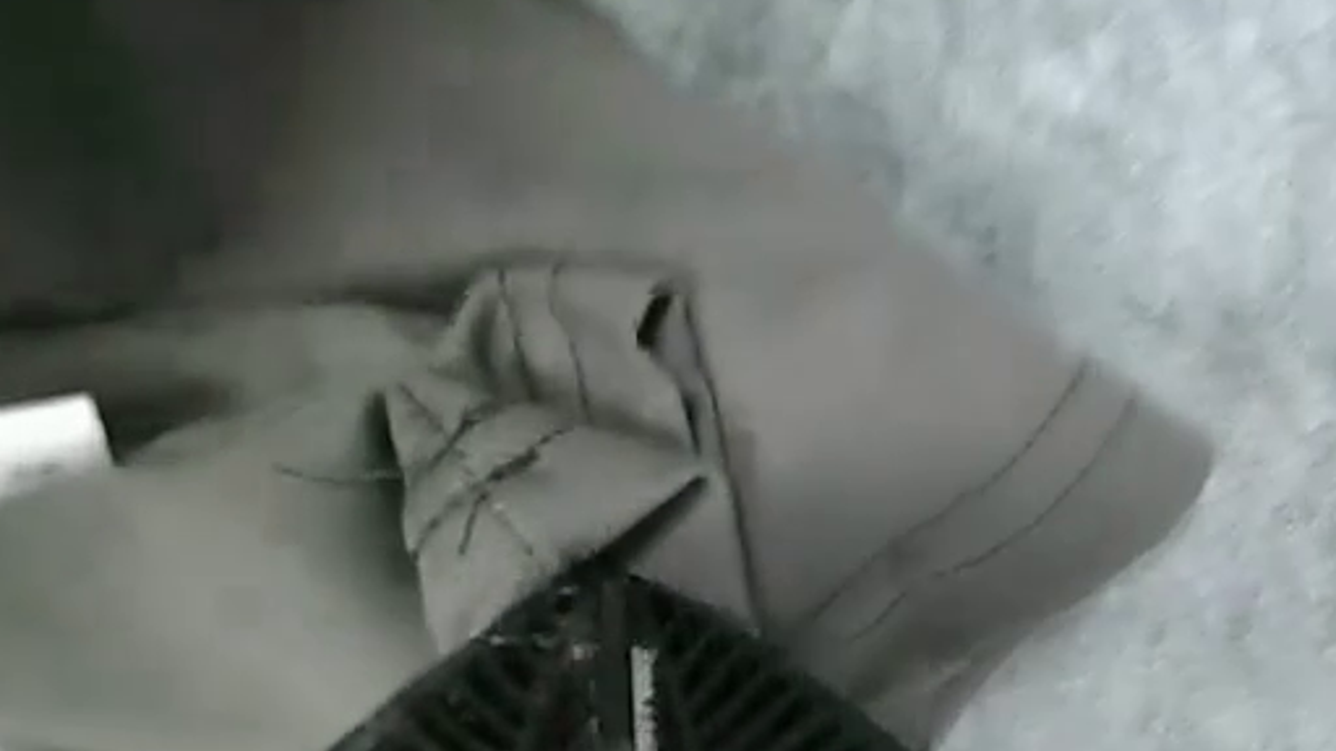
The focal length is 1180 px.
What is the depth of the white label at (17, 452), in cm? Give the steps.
Actual size ~ 1.1 cm
Edge pixels: (3, 407), (30, 491)
Size in the image = sqrt((30 - 3)**2 + (491 - 407)**2) = 88 px
Distance from the camera = focal length * actual size / size in the image = 1180 * 1.1 / 88 = 14.8 cm
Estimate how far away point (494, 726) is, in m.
0.107
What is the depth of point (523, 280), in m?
0.150
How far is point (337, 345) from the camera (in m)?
0.151
